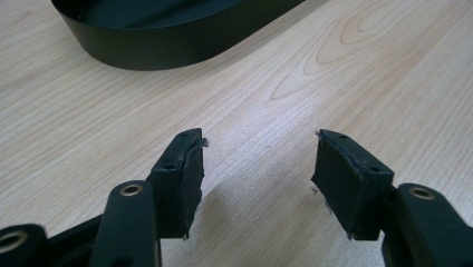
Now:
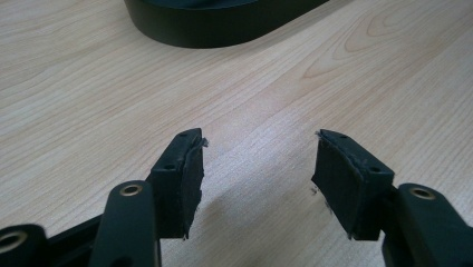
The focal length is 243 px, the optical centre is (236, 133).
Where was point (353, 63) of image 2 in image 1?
[326, 79]
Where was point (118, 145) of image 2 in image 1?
[54, 201]
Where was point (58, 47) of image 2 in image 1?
out of view
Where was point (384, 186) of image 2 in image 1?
on the gripper
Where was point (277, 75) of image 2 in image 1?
[241, 98]
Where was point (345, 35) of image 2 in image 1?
[317, 44]
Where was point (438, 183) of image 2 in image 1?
hidden
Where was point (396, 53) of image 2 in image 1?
[373, 64]
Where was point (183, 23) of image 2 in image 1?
[130, 45]
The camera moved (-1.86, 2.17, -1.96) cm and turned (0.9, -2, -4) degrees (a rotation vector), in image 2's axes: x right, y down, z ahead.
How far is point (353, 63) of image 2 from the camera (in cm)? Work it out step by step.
Same point in image 1: (326, 79)
Lens distortion: small
With the camera's turn undone = (326, 79) rotated by (-0.9, 2, 4) degrees = (339, 89)
Shift in y = 89 - 63 = 26 px
Pixels from centre = 89 - 133 = -44 px
Depth = (focal length * move down - pixels from centre * move ahead) / shift = (243 * 2.17 - (-44) * (-1.96)) / 26 = (527.31 - 86.24) / 26 = 441.07 / 26 = 17.0 cm
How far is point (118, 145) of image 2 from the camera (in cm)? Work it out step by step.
Same point in image 1: (54, 201)
Lens distortion: small
With the camera's turn undone = (54, 201) rotated by (-0.9, 2, 4) degrees = (62, 191)
Shift in x = 62 - 118 = -56 px
Pixels from centre = 62 - 236 = -174 px
Depth = (focal length * move right - pixels from centre * move ahead) / shift = (243 * (-1.86) - (-174) * (-1.96)) / (-56) = (-451.98 - 341.04) / (-56) = -793.02 / (-56) = 14.2 cm
